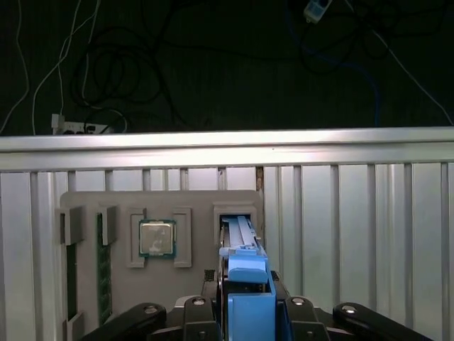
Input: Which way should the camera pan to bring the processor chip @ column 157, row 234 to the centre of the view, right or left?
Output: left
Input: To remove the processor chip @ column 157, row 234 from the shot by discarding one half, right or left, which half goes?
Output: left
